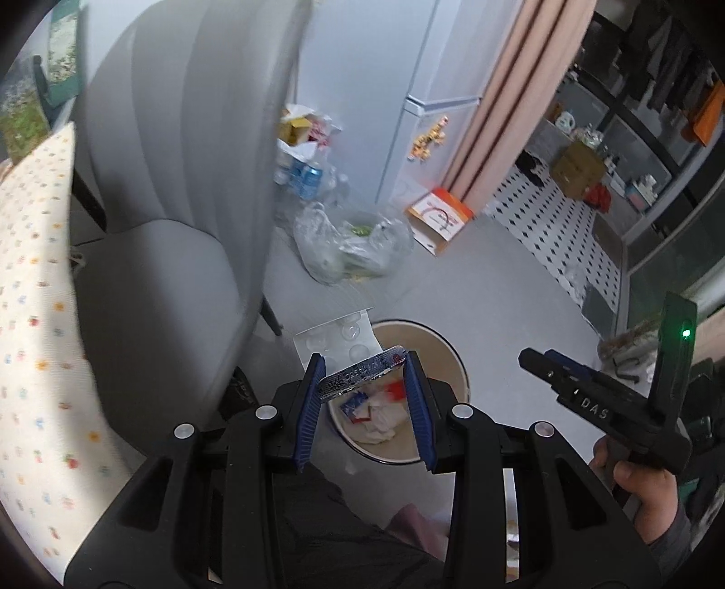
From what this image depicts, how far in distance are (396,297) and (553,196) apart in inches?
65.96

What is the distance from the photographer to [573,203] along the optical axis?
5.731 ft

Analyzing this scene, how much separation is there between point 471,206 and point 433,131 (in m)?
0.53

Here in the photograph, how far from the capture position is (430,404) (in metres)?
0.08

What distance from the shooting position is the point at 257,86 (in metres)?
0.19

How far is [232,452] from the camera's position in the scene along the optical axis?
5.6cm

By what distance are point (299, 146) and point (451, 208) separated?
0.68 meters

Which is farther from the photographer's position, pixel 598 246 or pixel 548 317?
pixel 598 246

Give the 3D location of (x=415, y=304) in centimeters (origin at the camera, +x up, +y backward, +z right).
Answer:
(-5.1, -98.1, 18.8)

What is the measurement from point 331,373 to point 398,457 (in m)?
0.34

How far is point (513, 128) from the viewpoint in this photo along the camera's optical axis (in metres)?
0.80

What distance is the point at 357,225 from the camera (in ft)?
2.85

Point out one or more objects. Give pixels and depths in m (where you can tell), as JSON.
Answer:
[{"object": "grey chair", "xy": [181, 181], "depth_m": 0.395}, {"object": "round beige trash bin", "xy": [453, 358], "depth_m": 0.459}, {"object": "empty pill blister pack", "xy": [349, 358], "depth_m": 0.139}, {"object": "dotted cloth", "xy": [32, 317]}]

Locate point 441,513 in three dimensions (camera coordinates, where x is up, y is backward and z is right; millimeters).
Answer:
(-700, -640, 248)

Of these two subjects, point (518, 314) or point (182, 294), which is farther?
point (518, 314)

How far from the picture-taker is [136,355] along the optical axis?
1.087ft

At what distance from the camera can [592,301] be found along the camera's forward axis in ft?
3.96

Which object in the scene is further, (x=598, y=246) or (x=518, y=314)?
(x=598, y=246)
